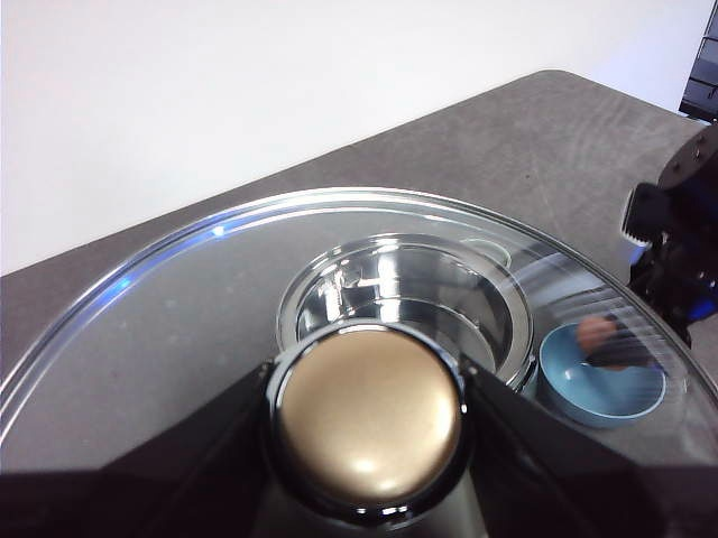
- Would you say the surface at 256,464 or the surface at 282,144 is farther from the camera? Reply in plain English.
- Seen from the camera, of the surface at 256,464 and the surface at 282,144 the further one is the surface at 282,144.
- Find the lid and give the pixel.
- 169,337
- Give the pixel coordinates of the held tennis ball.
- I can't find the held tennis ball in this picture.
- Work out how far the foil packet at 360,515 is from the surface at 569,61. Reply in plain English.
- I can't see the foil packet here.
